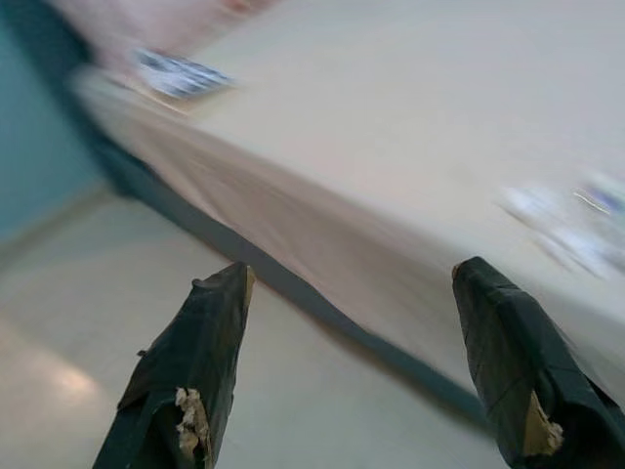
**Question:** What distance is there between the surface at <99, 380> and the surface at <214, 294>? Report lengths in m. A rough figure will do.
**Answer:** 0.92

**Question:** Looking at this photo, would you say the surface at <204, 187> is nearer to the camera than the surface at <537, 376>? Answer yes or no.
**Answer:** no

**Question:** the surface at <99, 380> or the surface at <455, 178> nearer to camera
**Answer:** surface at <455, 178>

**Question:** How far into the scene is the surface at <187, 107>, counting from the camera? Report lengths in m. A rough figure will do.
**Answer:** 0.73

**Question:** The surface at <577, 370> is less than 0.04 metres from camera, true? Answer yes or no.
**Answer:** no

**Question:** What is the distance between the camera and the surface at <214, 294>? Report lengths in m. A rough figure will do.
**Answer:** 0.08

**Question:** Give me the direct distance from the surface at <455, 178> to the surface at <204, 187>. Report lengths in m. A rough figure will do.
**Answer:** 0.48

